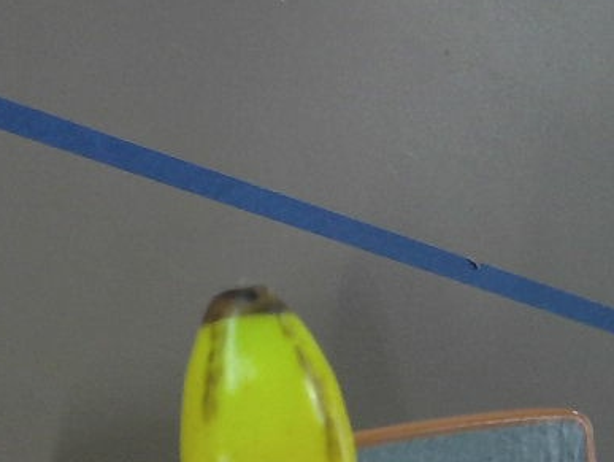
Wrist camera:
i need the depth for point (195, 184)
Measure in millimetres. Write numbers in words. two hundred fifty-five millimetres
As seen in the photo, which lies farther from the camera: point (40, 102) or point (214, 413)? point (40, 102)
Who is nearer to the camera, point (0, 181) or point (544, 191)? point (0, 181)
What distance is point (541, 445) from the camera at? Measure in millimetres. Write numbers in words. two hundred nineteen millimetres
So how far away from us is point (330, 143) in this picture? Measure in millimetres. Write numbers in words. two hundred seventy-eight millimetres
